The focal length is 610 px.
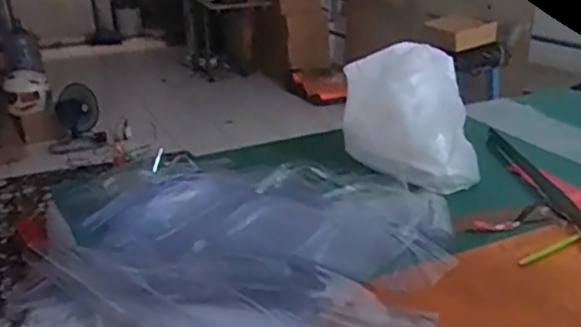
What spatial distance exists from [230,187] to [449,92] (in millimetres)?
474

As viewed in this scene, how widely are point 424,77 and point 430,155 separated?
148mm

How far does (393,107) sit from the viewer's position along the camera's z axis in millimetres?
1000

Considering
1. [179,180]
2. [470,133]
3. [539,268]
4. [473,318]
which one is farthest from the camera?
[470,133]

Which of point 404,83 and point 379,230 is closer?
point 379,230

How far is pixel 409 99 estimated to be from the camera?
101.2 cm

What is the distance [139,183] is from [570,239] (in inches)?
24.36

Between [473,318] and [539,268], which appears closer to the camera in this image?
[473,318]

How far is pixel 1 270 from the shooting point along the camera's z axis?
7.394 ft

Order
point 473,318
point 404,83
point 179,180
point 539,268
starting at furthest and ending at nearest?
point 404,83 → point 179,180 → point 539,268 → point 473,318

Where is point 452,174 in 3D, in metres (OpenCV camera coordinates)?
(0.262, 0.018, 0.979)

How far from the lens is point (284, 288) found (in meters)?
0.657

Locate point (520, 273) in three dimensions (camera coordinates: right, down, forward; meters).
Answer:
(0.283, 0.135, 0.747)

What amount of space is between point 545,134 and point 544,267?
58.8 centimetres

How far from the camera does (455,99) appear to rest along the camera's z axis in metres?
1.122

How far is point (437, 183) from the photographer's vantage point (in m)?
0.974

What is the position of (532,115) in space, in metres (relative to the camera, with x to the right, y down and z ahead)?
(0.541, -0.108, 1.355)

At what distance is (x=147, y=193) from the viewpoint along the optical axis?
894mm

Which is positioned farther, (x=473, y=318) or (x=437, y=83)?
(x=437, y=83)

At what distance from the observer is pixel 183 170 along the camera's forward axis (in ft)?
3.112

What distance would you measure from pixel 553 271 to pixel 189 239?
18.17 inches

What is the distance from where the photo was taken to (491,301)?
0.690 metres

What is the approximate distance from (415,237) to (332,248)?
0.376 ft
